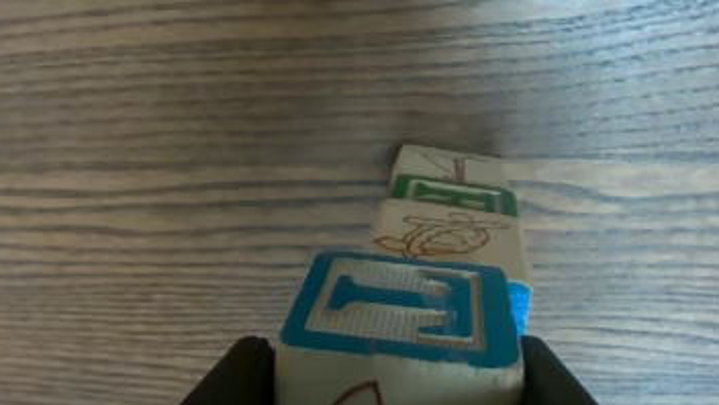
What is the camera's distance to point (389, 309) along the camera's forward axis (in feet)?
0.299

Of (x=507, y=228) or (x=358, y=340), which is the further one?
(x=507, y=228)

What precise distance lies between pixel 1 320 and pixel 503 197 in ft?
0.627

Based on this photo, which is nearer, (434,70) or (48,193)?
(434,70)

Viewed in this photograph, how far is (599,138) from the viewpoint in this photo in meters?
0.189

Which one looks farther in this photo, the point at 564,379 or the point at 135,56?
the point at 135,56

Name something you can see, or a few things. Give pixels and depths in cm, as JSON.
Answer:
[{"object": "tower", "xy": [456, 226], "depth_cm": 14.2}]

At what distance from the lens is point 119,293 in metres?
0.235

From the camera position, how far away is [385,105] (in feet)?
0.644

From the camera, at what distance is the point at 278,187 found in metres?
0.211

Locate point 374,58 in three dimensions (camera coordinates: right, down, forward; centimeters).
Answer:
(0.4, -4.2, 19.2)

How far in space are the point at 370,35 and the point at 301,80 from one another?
25mm

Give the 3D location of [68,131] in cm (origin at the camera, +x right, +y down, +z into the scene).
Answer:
(-9.5, -2.3, 21.7)

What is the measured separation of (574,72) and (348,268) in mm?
115

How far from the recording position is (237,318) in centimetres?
23.0

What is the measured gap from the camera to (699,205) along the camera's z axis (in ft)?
0.626

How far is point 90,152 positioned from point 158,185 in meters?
0.025

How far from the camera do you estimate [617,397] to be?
0.216 m
